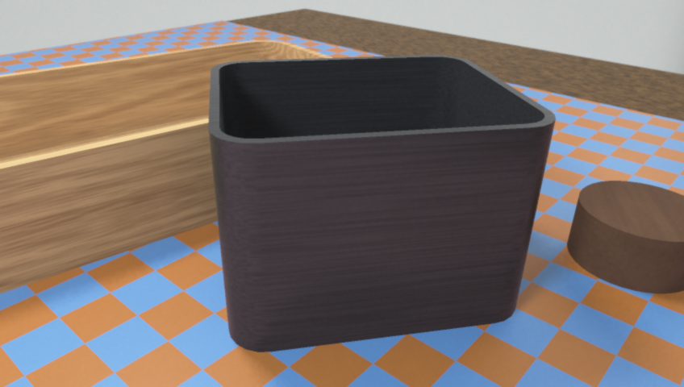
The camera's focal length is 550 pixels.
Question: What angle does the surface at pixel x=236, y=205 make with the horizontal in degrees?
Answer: 90

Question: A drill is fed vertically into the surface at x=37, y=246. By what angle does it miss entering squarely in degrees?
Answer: 90

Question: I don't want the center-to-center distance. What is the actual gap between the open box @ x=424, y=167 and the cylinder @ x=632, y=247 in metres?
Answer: 0.046

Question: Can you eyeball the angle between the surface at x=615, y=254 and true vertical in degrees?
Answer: 0

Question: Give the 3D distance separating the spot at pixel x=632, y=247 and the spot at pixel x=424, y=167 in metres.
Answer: 0.124

